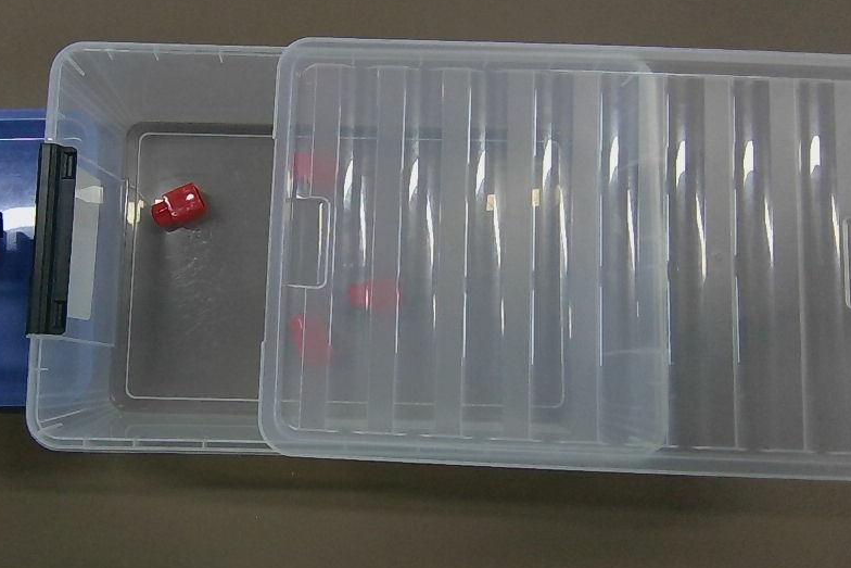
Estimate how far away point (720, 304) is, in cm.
67.3
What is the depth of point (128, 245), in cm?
85.7
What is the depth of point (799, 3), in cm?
88.8
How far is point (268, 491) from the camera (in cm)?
83.3
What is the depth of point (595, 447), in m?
0.658
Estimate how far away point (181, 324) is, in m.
0.849
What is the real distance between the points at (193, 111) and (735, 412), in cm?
64.7
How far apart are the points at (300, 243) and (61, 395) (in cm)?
31.7
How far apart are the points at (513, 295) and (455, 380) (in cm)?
9.4
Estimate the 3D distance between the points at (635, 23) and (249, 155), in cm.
48.7
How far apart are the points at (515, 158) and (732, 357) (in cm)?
26.3
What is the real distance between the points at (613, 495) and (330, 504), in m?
0.316
